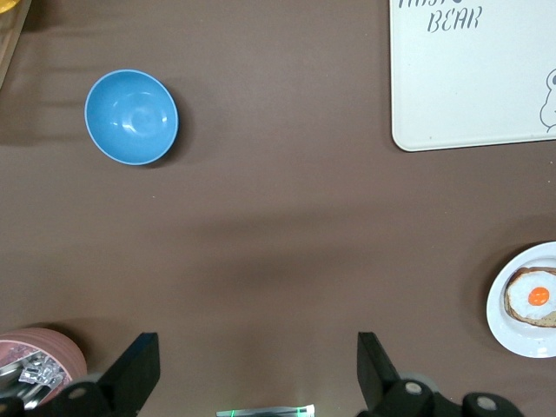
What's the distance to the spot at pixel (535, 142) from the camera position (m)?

About 0.555m.

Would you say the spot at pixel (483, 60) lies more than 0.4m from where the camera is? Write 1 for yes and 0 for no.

1

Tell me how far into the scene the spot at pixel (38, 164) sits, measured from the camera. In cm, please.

That's 54.8cm.

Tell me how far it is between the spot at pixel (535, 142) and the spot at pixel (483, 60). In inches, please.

Straight line: 6.5in.

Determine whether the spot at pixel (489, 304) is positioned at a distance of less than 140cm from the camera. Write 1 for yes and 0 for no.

1

